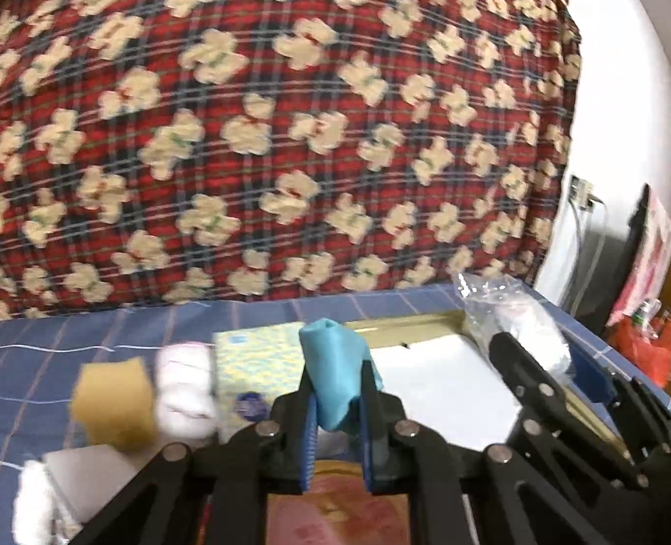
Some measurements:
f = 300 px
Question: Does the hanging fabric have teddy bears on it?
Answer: Yes, tan teddy bears are printed all over it.

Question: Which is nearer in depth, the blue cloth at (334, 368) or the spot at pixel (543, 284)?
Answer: blue cloth at (334, 368)

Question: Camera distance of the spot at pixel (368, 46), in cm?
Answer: 32

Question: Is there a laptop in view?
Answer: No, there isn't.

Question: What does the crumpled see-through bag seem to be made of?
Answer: Clear plastic

